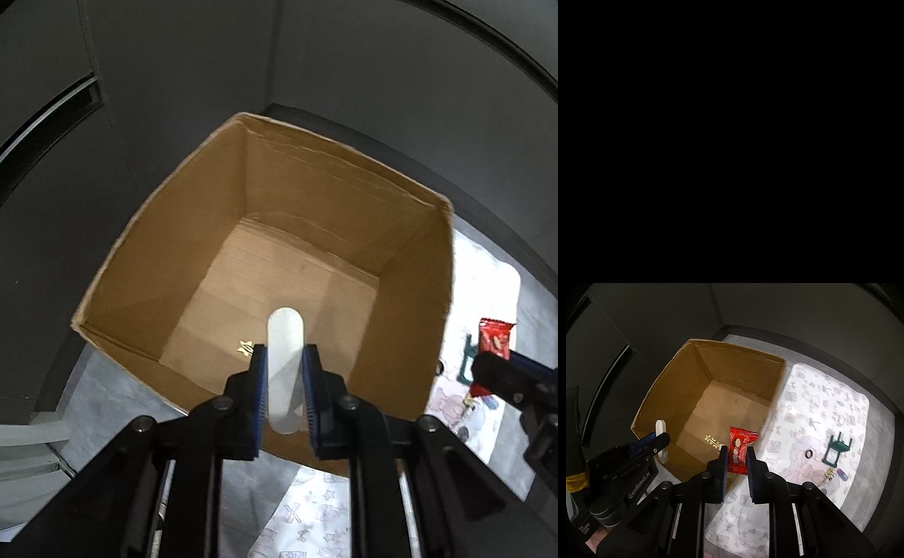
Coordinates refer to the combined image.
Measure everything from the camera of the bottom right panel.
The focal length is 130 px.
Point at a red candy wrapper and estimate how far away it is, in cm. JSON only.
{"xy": [740, 450], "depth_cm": 11.6}
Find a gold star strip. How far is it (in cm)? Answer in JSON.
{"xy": [712, 441], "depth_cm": 41.0}
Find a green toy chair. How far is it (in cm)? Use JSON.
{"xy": [837, 450], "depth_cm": 32.1}
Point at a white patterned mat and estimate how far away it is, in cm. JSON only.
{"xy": [819, 414], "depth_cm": 38.3}
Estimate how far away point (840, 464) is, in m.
0.31
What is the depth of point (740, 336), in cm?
58.1
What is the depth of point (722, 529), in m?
0.32
